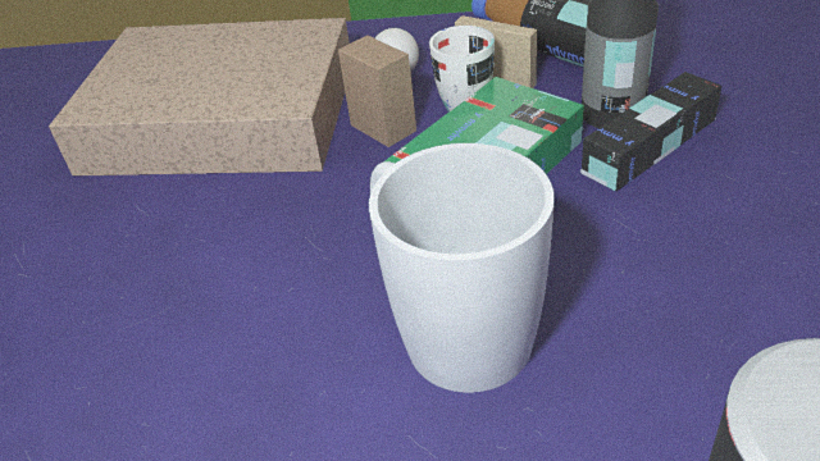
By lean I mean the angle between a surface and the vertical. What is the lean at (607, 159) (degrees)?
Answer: 0
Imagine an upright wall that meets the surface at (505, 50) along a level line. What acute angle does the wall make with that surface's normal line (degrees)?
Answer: 90
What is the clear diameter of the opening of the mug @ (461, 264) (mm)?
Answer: 77
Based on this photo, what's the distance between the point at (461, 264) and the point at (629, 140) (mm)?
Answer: 220
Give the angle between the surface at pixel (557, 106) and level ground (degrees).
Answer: 0
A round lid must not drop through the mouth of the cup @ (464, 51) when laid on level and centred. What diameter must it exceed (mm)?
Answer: 43
